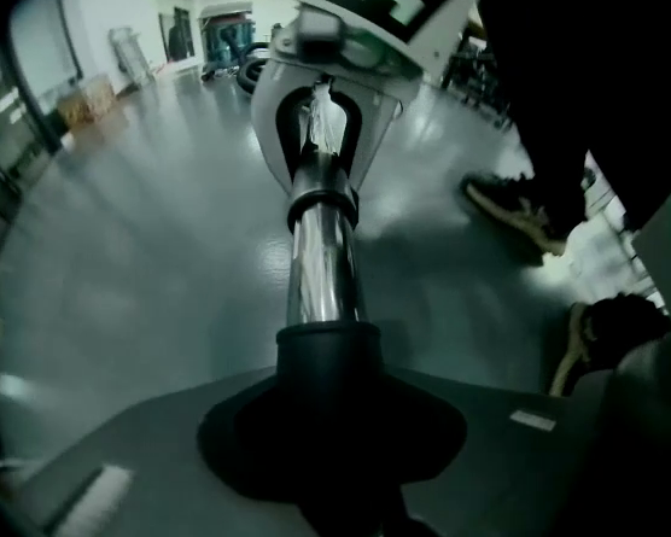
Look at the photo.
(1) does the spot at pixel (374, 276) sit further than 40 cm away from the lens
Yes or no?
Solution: No
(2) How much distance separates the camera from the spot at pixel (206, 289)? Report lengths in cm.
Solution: Approx. 18.4 cm
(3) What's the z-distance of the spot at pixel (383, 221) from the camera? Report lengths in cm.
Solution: Approx. 25.6 cm
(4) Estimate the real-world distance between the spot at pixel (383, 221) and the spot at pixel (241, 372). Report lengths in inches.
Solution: Approx. 10.1 in
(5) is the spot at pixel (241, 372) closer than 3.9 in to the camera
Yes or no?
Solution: No
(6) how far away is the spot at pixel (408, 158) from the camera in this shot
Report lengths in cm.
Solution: Approx. 35.6 cm
